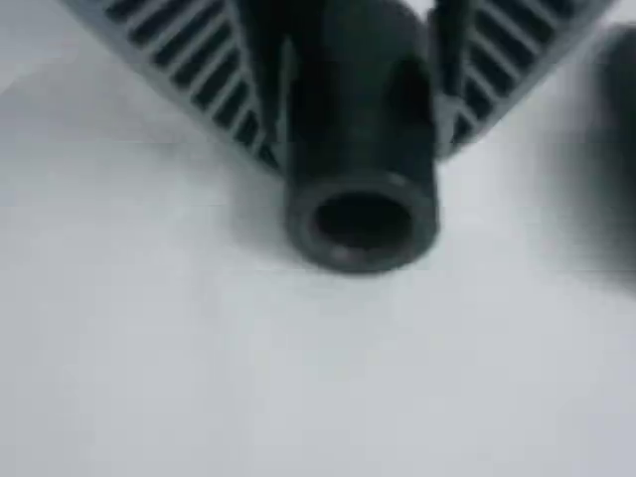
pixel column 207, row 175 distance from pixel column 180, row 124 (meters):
0.016
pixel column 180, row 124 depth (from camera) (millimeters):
121
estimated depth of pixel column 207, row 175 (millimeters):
129
